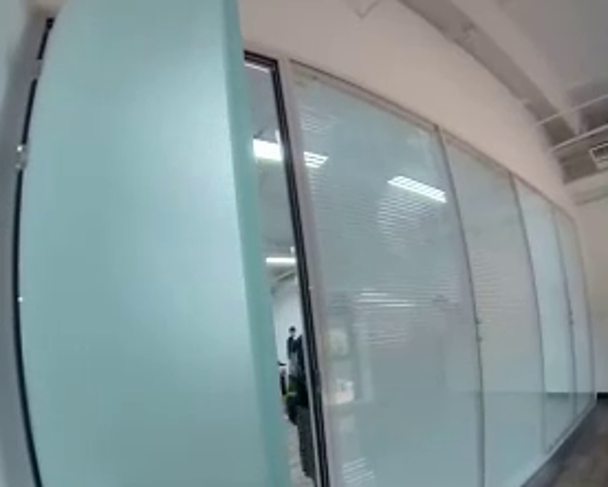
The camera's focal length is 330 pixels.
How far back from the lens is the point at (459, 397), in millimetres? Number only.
1570

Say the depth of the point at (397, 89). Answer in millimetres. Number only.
2036

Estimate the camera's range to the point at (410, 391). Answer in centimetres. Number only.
137.2

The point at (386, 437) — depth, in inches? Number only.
47.8

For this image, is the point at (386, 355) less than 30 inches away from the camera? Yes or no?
No

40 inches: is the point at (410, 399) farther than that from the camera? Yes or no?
Yes

